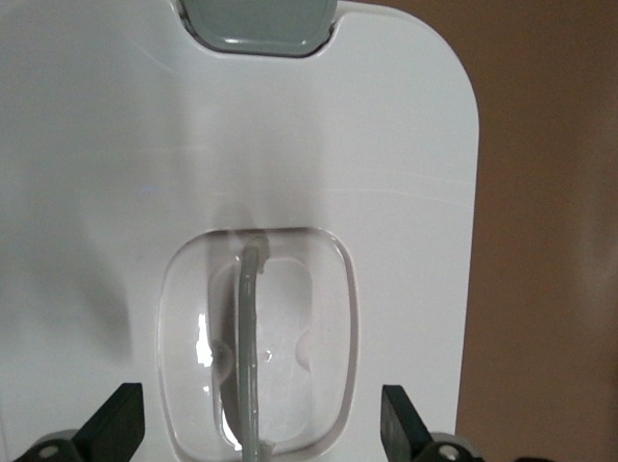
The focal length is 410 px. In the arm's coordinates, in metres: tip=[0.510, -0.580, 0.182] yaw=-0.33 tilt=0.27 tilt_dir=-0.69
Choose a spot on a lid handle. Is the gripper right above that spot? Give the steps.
Lid handle: at (249, 353)
Going straight down, the gripper lands at: (249, 369)
Gap right in the image ≈ 0.000 m
Gap up in the image ≈ 0.009 m
Image right, in the arm's axes = (cos(yaw), sin(yaw)) = (cos(-0.33), sin(-0.33)) = (0.946, -0.324)
Image up, in the arm's axes = (-sin(yaw), cos(yaw)) = (0.324, 0.946)
Move = gap right · image right + gap up · image up = 0.000 · (0.946, -0.324) + 0.009 · (0.324, 0.946) = (0.003, 0.009) m
New position = tip + move = (0.510, -0.580) + (0.003, 0.009) = (0.513, -0.571) m
Length of the move = √(0.003² + 0.009²) = 0.009 m
Lined up (within 0.02 m)? 0.009 < 0.02, so yes
